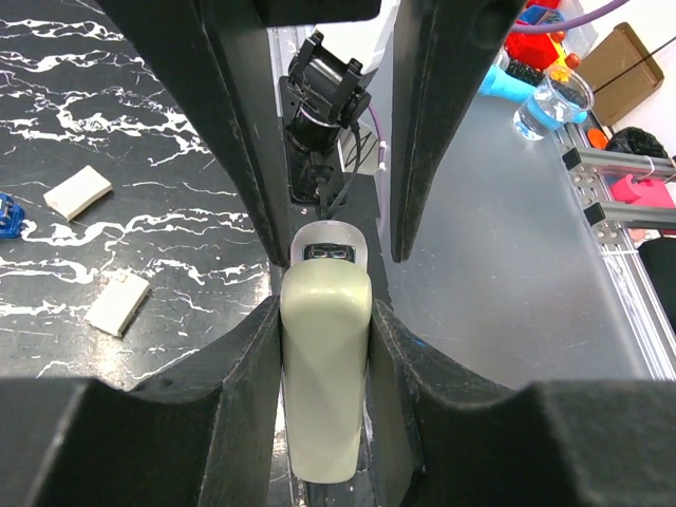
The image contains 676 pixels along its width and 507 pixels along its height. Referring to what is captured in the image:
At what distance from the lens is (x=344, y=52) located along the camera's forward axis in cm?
39.7

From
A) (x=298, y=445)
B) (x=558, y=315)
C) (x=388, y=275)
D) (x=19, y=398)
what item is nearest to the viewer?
(x=19, y=398)

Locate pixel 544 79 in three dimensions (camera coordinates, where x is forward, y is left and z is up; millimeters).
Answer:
(657, -344, 284)

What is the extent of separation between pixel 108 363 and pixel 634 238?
32.85 inches

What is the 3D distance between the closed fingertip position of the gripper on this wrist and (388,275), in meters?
0.36

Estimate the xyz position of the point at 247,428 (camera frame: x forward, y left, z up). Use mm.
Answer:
(83, 17, -35)

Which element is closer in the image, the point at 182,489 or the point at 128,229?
the point at 182,489

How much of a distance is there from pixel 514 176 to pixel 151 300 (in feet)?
1.82

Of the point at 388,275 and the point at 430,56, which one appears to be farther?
the point at 388,275

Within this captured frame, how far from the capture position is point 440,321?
19.58 inches

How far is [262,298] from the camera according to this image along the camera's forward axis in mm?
436

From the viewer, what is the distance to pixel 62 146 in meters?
0.43

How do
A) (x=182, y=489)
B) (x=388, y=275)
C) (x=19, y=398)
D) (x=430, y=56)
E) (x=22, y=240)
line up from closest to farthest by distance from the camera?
(x=19, y=398), (x=182, y=489), (x=430, y=56), (x=22, y=240), (x=388, y=275)

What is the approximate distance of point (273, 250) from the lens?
13.3 cm

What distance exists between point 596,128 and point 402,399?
101.32 inches

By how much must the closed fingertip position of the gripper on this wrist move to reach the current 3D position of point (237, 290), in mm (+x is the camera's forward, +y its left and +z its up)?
(281, 95, -17)

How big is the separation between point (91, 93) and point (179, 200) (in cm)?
16.7

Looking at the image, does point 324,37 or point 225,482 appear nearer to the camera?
point 225,482

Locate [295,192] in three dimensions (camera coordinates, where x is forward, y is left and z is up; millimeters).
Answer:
(499, 42, 77)

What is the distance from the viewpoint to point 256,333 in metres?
0.10

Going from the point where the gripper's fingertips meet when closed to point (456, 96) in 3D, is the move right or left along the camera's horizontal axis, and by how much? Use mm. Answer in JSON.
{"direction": "right", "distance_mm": 30}

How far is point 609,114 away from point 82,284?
255.9cm

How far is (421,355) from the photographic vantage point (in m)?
0.09

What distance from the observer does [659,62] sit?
6.433 ft

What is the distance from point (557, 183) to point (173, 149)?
0.59 metres

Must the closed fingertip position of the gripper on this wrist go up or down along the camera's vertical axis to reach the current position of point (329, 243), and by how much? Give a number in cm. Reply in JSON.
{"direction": "up", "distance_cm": 2.3}

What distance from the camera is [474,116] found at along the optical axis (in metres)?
0.68
